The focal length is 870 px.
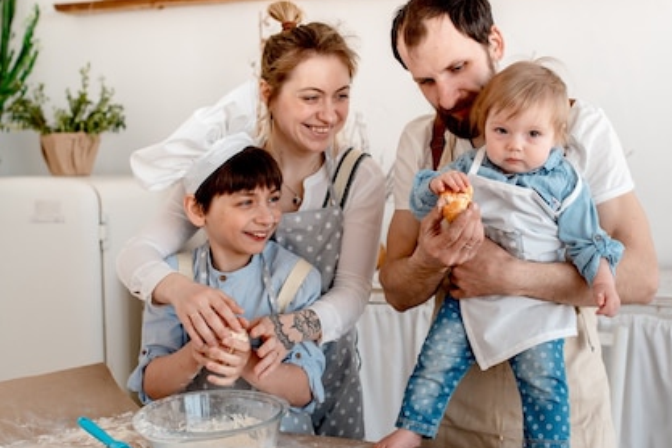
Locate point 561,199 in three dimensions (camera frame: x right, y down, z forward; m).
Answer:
(0.38, -0.04, 1.45)

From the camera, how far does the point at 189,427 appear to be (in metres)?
1.34

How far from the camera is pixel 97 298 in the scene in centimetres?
283

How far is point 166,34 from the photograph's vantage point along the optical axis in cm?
355

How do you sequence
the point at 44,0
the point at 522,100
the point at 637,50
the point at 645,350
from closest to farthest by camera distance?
the point at 522,100
the point at 645,350
the point at 637,50
the point at 44,0

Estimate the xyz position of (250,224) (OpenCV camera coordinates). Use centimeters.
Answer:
(-16, 0, 159)

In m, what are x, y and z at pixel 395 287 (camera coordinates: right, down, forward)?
(0.11, 0.11, 1.55)

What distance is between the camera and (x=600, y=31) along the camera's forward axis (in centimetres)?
290

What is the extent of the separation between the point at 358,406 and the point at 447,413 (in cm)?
27

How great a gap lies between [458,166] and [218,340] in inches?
20.0

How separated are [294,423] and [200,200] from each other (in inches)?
17.9

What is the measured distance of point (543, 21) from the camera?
9.72 feet

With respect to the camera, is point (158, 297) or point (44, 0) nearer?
point (158, 297)

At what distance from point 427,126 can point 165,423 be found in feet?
2.34

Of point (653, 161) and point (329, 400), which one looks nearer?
point (329, 400)

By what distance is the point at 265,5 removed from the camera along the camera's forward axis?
11.0 ft

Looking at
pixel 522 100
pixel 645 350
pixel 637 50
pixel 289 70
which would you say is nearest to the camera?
pixel 522 100

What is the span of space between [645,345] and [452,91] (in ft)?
4.14

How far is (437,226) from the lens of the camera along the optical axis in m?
1.43

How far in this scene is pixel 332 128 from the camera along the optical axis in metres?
1.67

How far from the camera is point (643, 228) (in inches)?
59.2

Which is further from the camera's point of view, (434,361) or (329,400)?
(329,400)

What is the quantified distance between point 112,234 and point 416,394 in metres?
1.71
